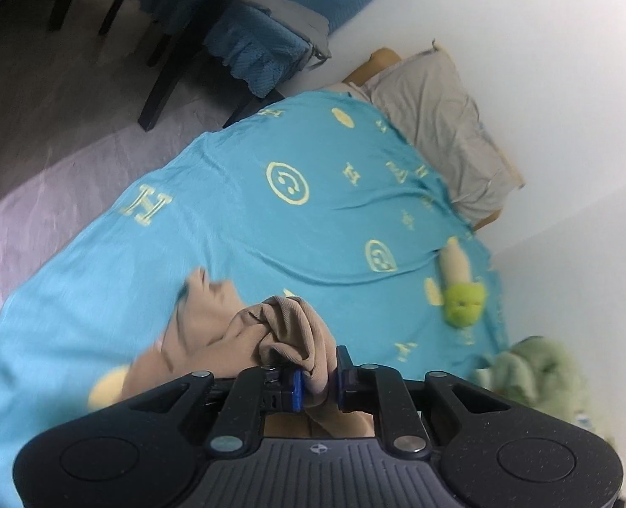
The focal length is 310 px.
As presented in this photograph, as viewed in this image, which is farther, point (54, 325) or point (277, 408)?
point (54, 325)

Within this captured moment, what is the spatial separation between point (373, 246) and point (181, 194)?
0.332 m

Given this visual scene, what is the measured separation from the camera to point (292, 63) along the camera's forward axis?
0.871 metres

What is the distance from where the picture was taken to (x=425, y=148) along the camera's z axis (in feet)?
3.314

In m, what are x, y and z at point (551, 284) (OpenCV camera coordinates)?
(1.005, 0.106, 1.032)

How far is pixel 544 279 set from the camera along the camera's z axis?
108.1 centimetres

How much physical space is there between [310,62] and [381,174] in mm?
556

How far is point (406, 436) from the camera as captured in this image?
58 millimetres

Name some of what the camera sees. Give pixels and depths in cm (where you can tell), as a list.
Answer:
- tan ribbed garment [216,322]
- grey pillow [438,121]: 96.3 cm
- pale green plush [534,372]: 50.6 cm
- turquoise bedspread [241,205]: 37.0 cm

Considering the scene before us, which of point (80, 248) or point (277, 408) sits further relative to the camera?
point (80, 248)

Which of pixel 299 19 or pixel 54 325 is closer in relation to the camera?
pixel 54 325

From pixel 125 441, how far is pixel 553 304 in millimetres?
1368

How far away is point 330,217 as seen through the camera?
1.577ft

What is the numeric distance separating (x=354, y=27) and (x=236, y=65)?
544mm

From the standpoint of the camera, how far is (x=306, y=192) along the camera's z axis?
470 millimetres

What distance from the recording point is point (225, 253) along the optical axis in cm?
31.8

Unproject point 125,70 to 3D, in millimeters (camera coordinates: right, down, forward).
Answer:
(-683, -688, 841)

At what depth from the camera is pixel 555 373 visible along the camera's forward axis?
1.480 feet
